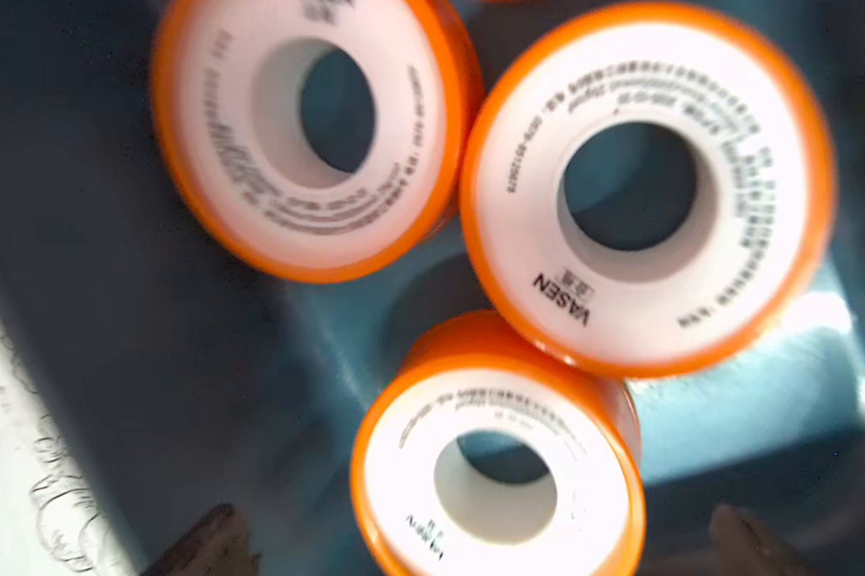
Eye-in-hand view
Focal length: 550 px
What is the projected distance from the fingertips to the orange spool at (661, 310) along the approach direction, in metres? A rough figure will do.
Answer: Around 0.03 metres to go.
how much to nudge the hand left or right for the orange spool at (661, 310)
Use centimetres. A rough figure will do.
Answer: 4 centimetres to the right, roughly.
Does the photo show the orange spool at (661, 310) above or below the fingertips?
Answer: In the photo, the orange spool at (661, 310) is above the fingertips.
